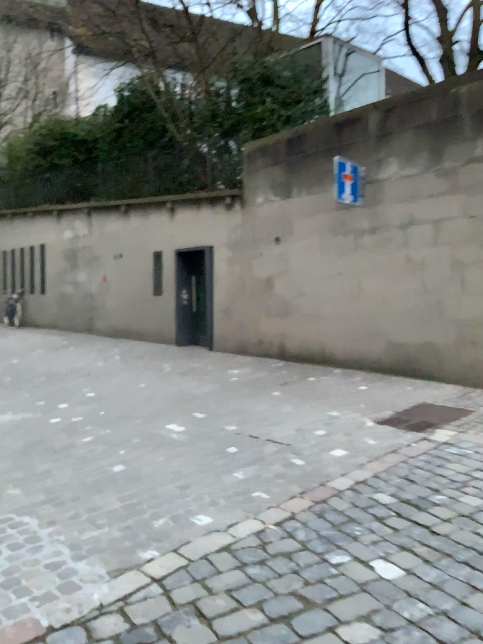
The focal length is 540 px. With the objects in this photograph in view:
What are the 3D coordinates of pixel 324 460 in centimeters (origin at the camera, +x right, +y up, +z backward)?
(59, -102, -374)

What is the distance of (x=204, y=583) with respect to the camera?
7.51 ft

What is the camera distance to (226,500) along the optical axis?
3.11 meters

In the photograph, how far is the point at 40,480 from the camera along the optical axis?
3512mm

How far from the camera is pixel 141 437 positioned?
4363mm

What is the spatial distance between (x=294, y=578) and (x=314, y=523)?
55 cm

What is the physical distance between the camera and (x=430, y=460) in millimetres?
3684

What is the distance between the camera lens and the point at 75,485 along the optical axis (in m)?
3.40

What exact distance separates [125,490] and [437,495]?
6.11 ft

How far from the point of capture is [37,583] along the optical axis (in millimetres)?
2318

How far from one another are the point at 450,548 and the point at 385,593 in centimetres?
52

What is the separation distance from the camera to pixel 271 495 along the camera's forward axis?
10.4 feet

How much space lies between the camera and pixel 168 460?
12.5ft

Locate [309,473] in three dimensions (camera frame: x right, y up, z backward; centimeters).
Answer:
(45, -104, -352)

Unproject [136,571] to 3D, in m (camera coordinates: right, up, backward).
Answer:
(-0.47, -1.15, -2.40)
